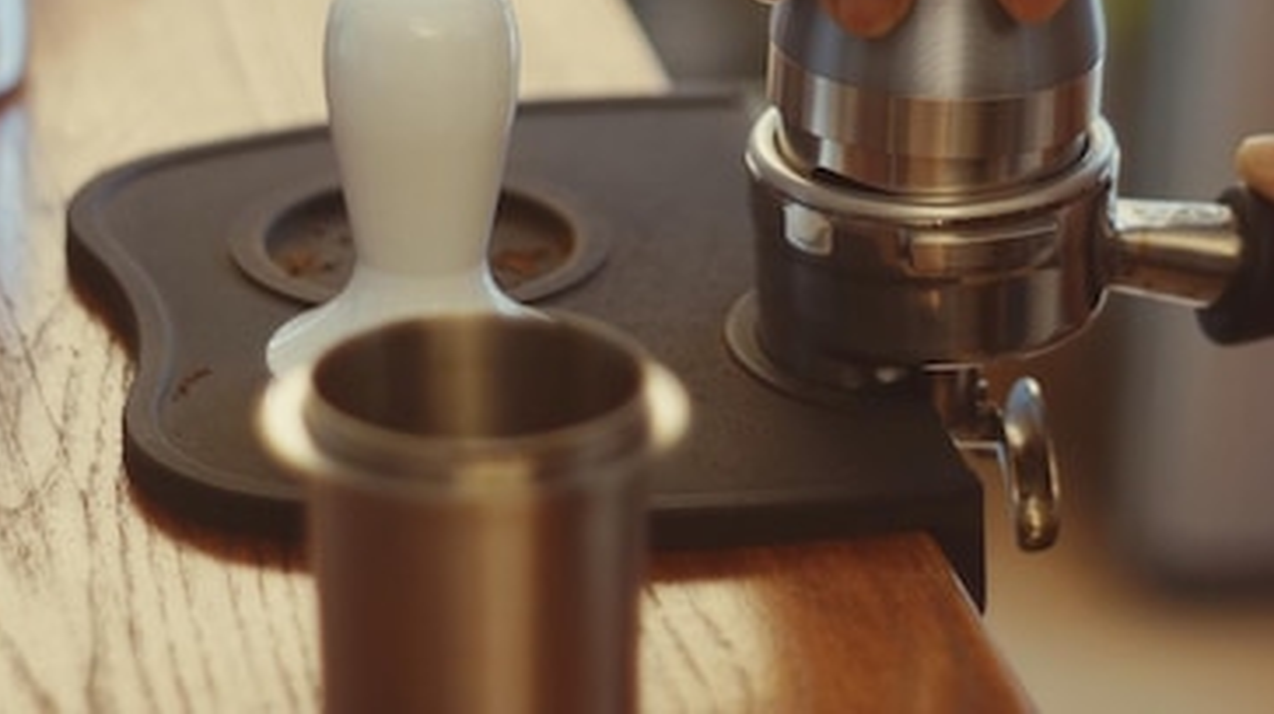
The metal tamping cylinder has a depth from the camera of 93.6 cm.
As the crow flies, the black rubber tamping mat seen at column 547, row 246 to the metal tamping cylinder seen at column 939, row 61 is 13.3 cm.
